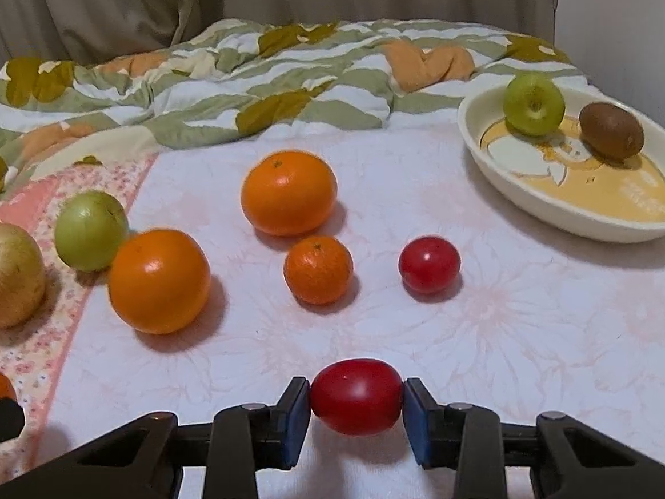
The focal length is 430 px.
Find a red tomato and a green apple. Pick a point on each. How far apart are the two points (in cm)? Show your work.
Red tomato: pixel (355, 395), depth ≈ 13.1 cm
Green apple: pixel (533, 101), depth ≈ 28.9 cm
Difference in the image plane ≈ 22.6 cm
Depth difference = 28.9 - 13.1 = 15.8 cm
Distance = √(difference in the image plane² + depth difference²) = √(22.6² + 15.8²) = 27.6 cm
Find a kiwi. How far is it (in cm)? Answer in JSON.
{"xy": [612, 132], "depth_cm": 27.2}
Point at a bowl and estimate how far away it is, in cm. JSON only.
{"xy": [548, 173], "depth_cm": 28.3}
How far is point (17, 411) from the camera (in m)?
0.135
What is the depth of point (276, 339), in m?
0.215
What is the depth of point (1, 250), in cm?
20.2
